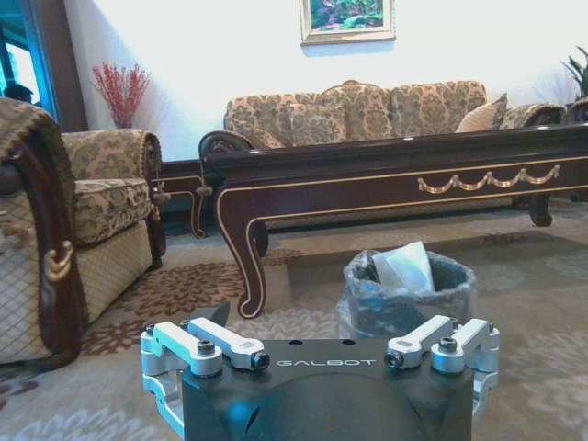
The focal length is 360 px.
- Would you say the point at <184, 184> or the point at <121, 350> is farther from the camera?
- the point at <184, 184>
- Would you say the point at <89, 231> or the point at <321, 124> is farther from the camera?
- the point at <321, 124>
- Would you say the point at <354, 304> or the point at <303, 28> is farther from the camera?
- the point at <303, 28>
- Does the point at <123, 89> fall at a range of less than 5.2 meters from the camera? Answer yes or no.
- yes
